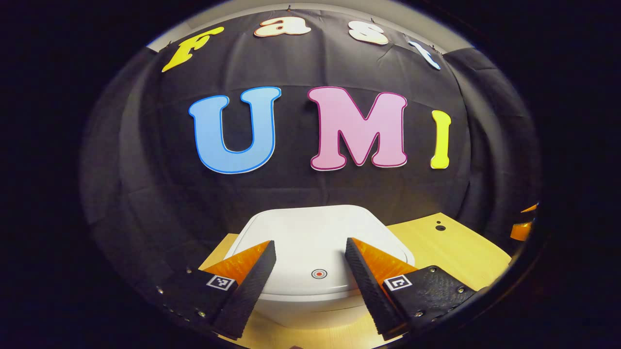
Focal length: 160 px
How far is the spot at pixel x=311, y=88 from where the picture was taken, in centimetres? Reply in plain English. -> The camera is separated from the spot at pixel x=311, y=88 by 42 cm.
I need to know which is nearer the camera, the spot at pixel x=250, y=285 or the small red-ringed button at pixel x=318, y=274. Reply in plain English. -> Out of the spot at pixel x=250, y=285 and the small red-ringed button at pixel x=318, y=274, closest to the camera is the spot at pixel x=250, y=285.
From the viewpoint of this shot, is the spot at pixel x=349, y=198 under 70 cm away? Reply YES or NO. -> YES
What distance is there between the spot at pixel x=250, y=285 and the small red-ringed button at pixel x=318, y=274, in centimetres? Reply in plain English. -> From the spot at pixel x=250, y=285 to the small red-ringed button at pixel x=318, y=274 it is 7 cm.
